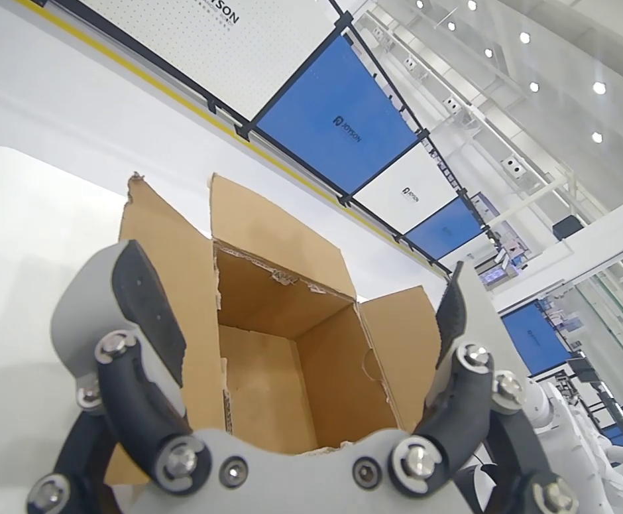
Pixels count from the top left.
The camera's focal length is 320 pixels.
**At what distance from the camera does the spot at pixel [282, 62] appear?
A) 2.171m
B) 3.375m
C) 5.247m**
A)

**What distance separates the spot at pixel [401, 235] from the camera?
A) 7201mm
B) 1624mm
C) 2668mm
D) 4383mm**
D)

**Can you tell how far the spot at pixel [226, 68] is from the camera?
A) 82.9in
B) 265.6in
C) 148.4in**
A)

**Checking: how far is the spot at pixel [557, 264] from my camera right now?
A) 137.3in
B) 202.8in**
B)

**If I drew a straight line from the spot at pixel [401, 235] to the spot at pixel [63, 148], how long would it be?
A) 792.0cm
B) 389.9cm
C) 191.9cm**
B)

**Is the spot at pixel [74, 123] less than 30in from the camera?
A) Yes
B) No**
B)

